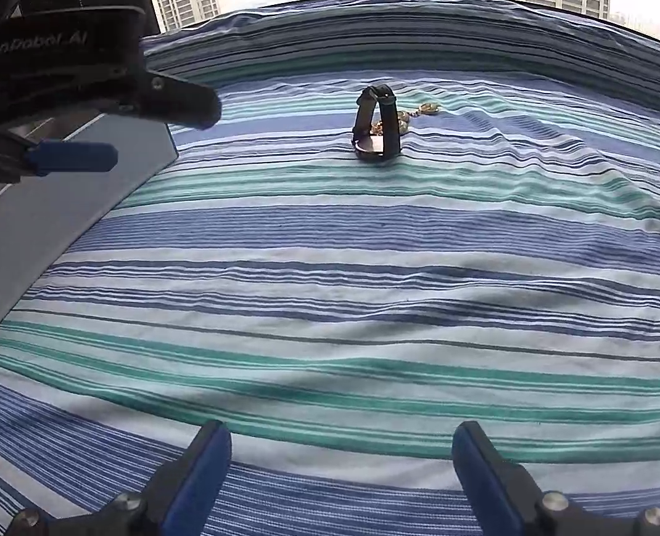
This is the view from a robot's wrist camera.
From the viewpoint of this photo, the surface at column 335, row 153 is 14.3 inches away.
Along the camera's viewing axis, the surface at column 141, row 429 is 7.0 inches out.
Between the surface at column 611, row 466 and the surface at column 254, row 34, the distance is 30.3 inches.
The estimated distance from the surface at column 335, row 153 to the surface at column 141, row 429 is 11.6 inches.
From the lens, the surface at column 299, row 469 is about 6.0 inches away.
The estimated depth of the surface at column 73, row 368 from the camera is 8.5 inches.
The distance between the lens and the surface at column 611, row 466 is 4.9 inches.
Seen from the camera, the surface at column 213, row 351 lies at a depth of 8.3 inches.
